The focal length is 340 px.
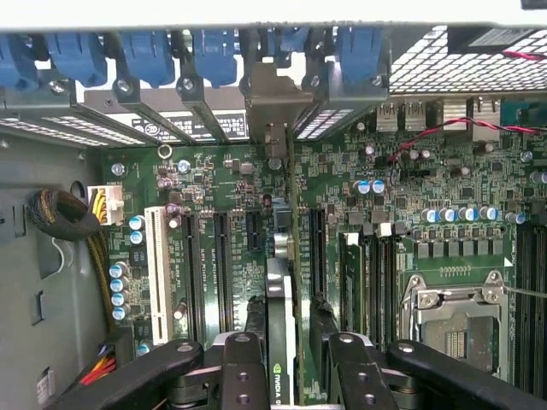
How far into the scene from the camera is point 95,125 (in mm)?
141

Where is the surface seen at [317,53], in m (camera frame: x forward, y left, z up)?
(0.108, -0.014, 0.050)

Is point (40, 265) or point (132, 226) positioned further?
point (132, 226)

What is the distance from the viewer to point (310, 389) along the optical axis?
22.6cm

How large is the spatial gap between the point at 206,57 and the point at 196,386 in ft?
0.301

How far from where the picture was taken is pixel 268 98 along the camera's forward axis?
110 millimetres

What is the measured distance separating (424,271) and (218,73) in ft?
0.633

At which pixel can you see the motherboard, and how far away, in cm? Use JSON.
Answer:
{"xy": [426, 170], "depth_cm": 21.5}

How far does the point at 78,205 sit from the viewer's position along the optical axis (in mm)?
179

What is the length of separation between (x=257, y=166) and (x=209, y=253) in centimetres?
6.4

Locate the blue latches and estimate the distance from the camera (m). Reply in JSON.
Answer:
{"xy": [210, 55], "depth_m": 0.094}

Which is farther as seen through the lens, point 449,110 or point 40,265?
point 449,110

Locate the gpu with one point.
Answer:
(279, 286)

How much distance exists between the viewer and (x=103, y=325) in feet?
0.711

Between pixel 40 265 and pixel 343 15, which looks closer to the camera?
pixel 343 15

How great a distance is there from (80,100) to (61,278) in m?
0.112

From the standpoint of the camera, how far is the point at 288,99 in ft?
0.363

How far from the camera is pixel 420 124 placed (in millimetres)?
205

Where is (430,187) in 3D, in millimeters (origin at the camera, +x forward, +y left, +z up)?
(224, -105, 14)

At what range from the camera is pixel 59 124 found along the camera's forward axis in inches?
5.16
